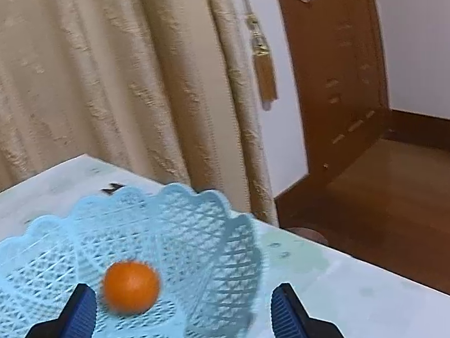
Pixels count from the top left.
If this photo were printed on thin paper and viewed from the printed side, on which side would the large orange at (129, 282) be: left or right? left
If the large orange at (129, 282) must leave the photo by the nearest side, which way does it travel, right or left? left
